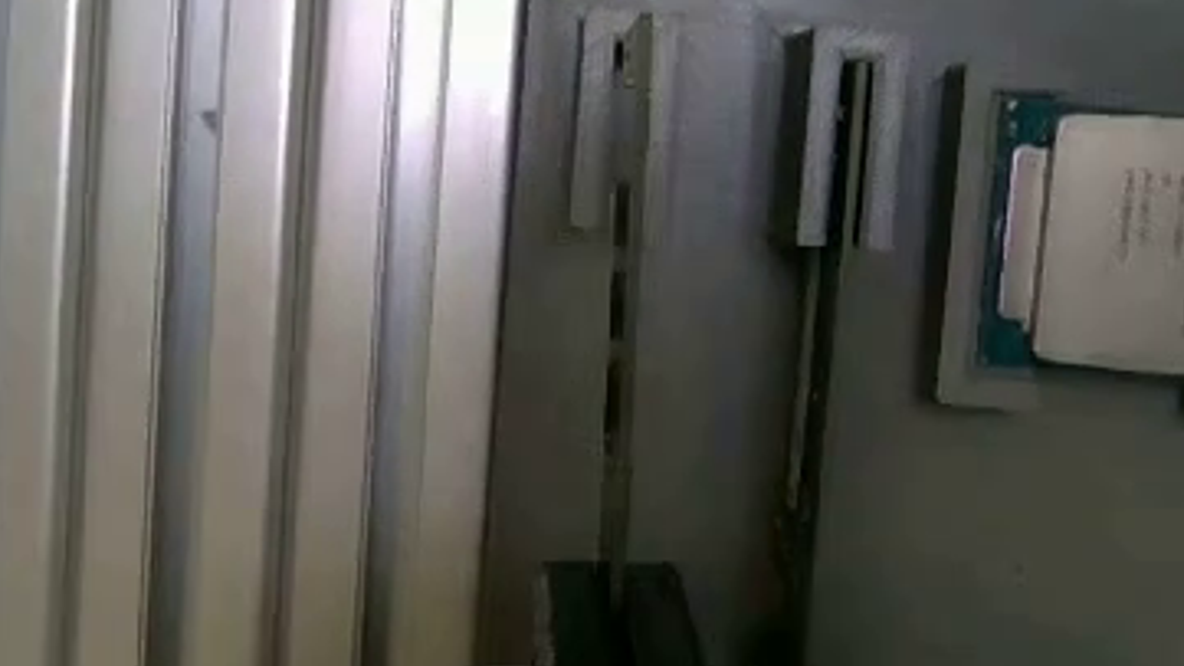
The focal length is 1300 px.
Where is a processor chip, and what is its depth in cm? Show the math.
Location: (1143, 257)
Endpoints: (1135, 373), (1157, 115)
Span in pixels = sqrt((1157 - 1135)^2 + (373 - 115)^2) = 259 px
True span ≈ 4.3 cm
Depth = focal length * true span / span in pixels = 1300 * 4.3 / 259 = 21.6 cm
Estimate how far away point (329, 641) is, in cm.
24.0
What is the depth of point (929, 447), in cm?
22.5
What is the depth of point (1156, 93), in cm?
22.3
